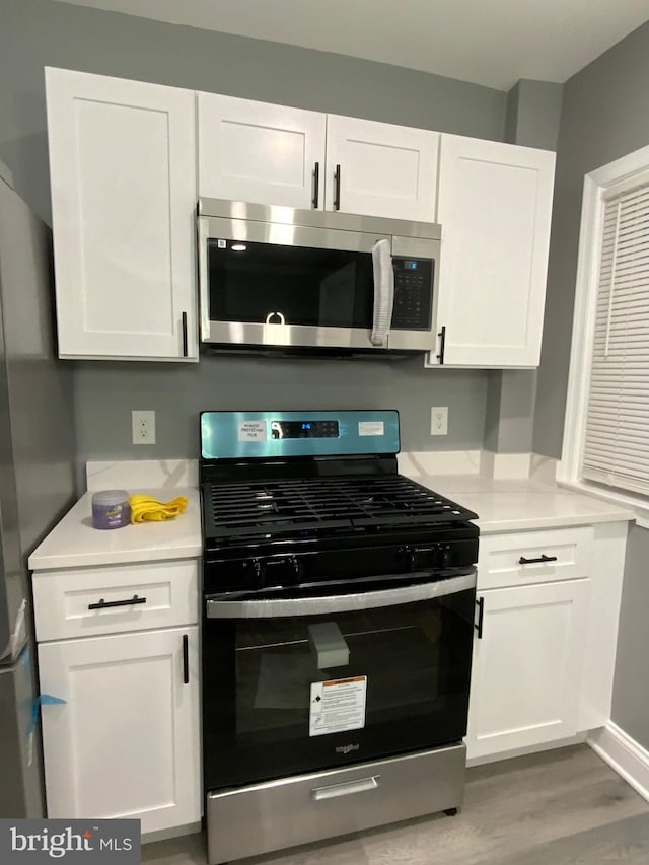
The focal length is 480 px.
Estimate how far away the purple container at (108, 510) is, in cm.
136.7
